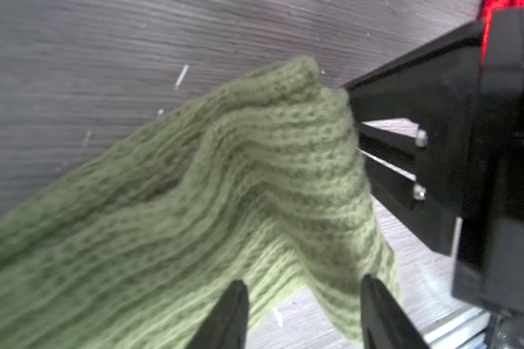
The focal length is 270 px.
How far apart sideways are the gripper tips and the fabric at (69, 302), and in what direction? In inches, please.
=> Left by 3.1 in.
